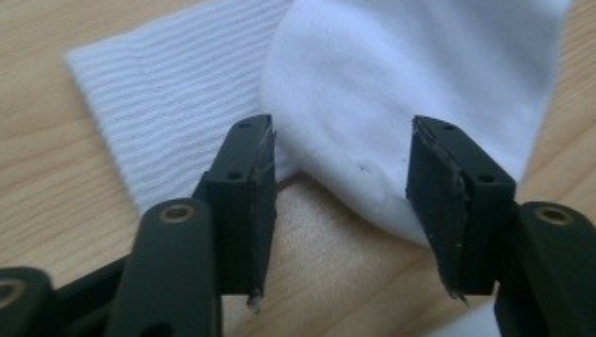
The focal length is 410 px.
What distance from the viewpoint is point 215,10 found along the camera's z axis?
0.458 ft

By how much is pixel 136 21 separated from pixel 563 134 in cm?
14.7

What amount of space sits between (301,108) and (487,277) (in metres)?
0.061

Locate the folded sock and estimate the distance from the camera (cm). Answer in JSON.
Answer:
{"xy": [416, 55], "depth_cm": 12.3}

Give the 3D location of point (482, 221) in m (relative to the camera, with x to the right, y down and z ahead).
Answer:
(0.034, 0.010, 0.074)

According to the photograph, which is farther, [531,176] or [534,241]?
[531,176]

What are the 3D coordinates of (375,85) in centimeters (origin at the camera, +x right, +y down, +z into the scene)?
(2.2, -2.4, 11.6)

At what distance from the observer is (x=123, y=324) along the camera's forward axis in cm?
5.4

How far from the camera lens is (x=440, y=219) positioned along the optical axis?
8.4 cm

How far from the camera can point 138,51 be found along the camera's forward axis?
131 mm

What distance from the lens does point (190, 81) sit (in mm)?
128

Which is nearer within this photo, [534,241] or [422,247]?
[534,241]

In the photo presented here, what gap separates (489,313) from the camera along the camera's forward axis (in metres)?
0.109

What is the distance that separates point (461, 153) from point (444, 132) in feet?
0.033

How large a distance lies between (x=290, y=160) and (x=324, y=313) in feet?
0.139

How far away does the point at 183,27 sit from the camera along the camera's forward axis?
0.136m

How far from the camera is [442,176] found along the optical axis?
83mm

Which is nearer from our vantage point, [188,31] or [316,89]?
[316,89]
